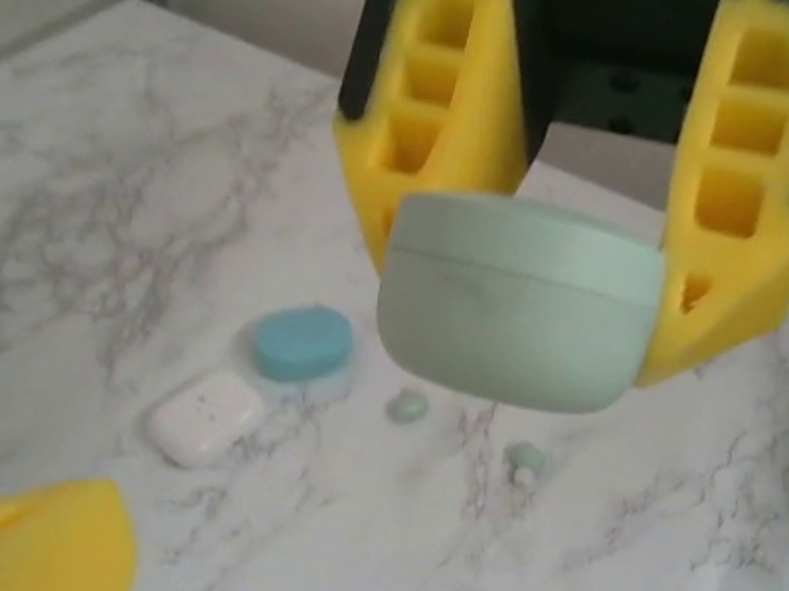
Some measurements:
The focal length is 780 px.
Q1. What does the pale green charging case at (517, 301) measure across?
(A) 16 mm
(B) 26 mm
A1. (B)

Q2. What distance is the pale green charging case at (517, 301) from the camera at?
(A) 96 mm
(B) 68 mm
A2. (A)

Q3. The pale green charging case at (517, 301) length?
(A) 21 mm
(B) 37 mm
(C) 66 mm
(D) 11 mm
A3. (B)

